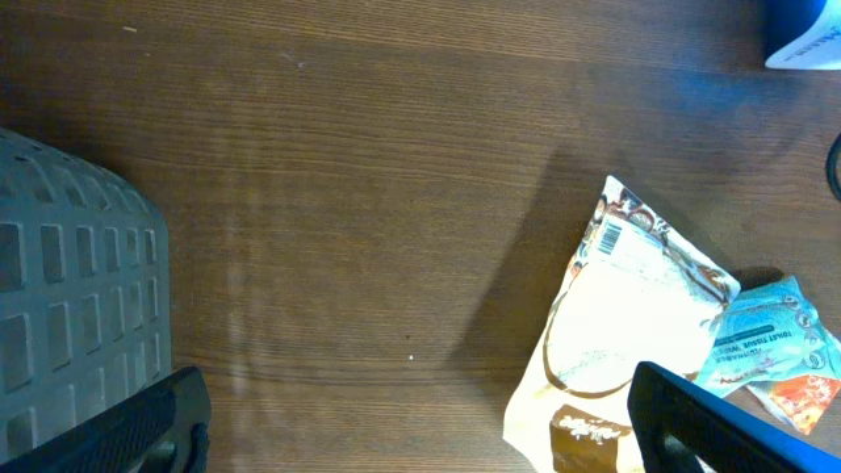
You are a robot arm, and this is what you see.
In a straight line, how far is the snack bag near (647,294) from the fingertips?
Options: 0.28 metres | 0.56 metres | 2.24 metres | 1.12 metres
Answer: 0.28 metres
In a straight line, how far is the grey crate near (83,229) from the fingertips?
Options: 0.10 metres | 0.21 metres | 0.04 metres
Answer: 0.21 metres
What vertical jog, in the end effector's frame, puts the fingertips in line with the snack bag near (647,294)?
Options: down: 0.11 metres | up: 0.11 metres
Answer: down: 0.11 metres
